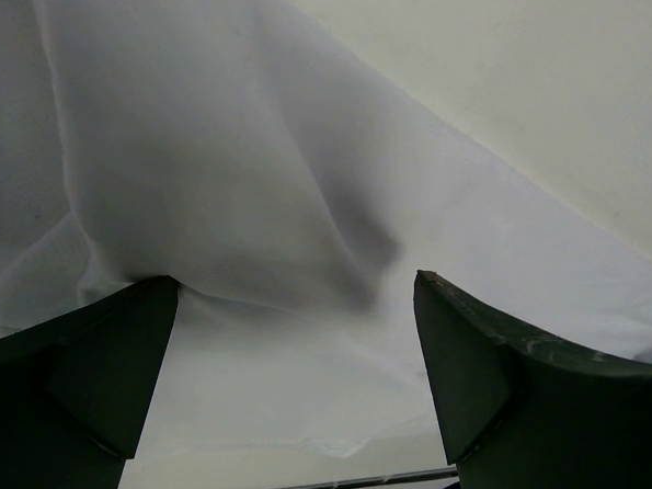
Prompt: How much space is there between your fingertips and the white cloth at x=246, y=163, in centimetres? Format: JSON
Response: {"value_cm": 4.4}

